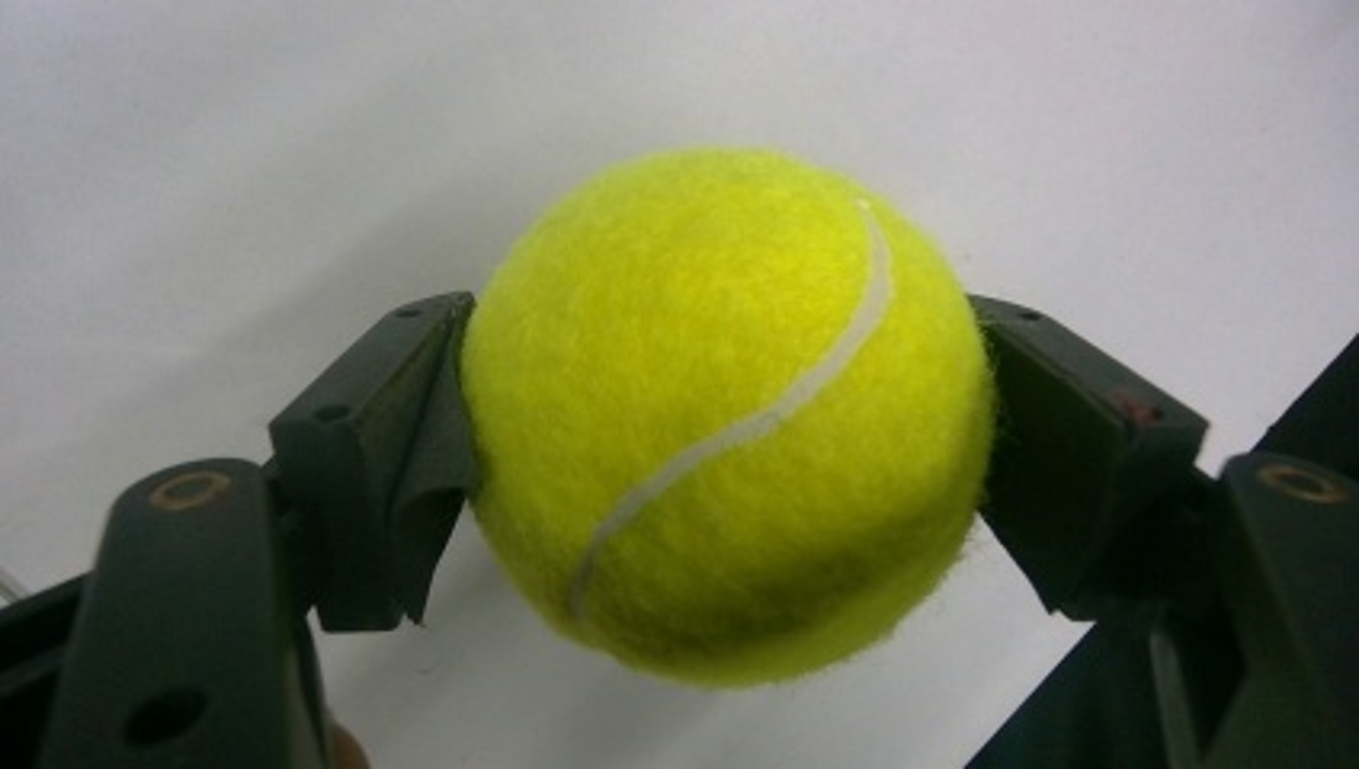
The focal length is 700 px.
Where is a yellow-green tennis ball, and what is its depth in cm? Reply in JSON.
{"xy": [729, 376], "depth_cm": 5.7}
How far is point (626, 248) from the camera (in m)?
0.062
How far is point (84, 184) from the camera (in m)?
0.118
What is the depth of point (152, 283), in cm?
12.1
